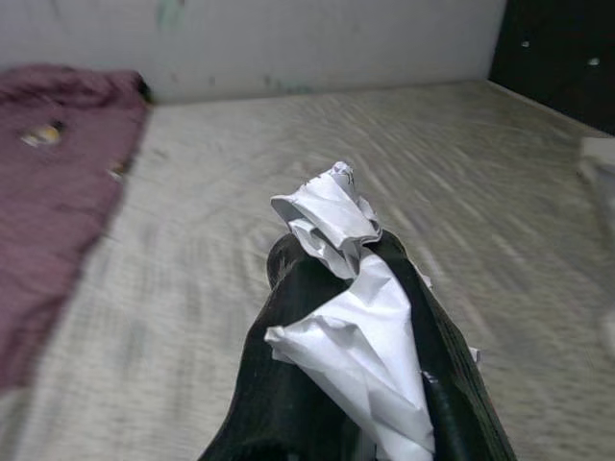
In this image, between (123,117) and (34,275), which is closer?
(34,275)

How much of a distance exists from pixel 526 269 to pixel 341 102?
2.744 ft

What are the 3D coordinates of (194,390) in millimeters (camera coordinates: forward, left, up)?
(472, 135, -196)

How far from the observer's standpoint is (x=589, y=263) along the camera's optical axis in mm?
648

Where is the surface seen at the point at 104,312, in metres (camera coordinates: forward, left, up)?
(0.570, 0.295, -0.124)

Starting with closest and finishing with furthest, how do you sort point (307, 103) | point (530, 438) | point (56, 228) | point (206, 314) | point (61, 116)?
point (530, 438) → point (206, 314) → point (56, 228) → point (61, 116) → point (307, 103)

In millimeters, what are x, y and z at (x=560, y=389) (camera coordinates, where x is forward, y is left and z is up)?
(464, -300, -191)

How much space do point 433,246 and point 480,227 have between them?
119mm

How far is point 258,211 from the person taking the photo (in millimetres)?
773

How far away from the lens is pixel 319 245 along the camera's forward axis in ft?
0.230

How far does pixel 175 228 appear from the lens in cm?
73.2

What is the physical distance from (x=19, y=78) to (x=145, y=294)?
0.908 meters

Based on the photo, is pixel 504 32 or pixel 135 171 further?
pixel 504 32

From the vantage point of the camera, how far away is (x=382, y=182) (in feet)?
2.821

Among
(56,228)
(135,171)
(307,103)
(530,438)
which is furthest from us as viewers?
(307,103)

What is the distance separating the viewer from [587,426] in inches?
16.90

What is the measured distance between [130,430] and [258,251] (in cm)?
32.3

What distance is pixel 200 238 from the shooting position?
70.5 cm

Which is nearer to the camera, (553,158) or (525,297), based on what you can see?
(525,297)

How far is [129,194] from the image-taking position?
0.828m

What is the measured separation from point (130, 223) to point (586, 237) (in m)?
0.841

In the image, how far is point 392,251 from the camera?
72mm

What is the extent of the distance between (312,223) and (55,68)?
1365mm
